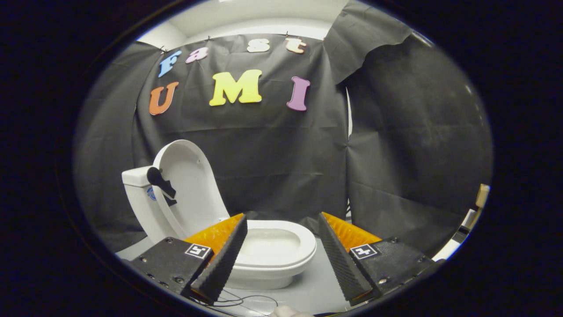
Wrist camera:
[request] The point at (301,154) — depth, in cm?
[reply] 97.9 cm
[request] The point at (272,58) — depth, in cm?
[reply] 84.7 cm
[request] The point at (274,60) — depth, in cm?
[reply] 84.8 cm
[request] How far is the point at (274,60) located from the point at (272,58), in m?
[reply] 0.047 m
